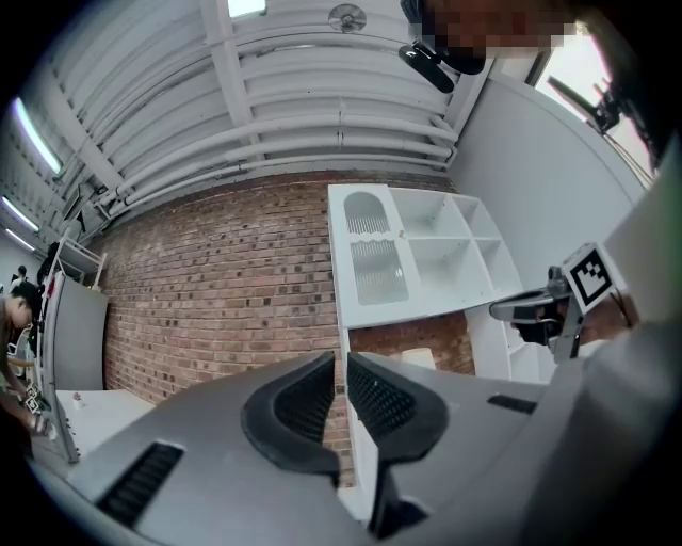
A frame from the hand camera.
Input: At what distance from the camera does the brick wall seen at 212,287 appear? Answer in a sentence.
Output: Looking through the camera, the brick wall seen at 212,287 is about 0.840 m away.
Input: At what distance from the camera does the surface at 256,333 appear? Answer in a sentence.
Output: Looking through the camera, the surface at 256,333 is about 0.763 m away.
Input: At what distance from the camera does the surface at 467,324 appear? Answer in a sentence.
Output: Looking through the camera, the surface at 467,324 is about 0.816 m away.
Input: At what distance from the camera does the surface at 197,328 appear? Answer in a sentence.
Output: Looking through the camera, the surface at 197,328 is about 0.740 m away.
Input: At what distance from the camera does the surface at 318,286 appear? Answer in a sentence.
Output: Looking through the camera, the surface at 318,286 is about 0.876 m away.
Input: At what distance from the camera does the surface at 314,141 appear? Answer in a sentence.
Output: Looking through the camera, the surface at 314,141 is about 0.999 m away.
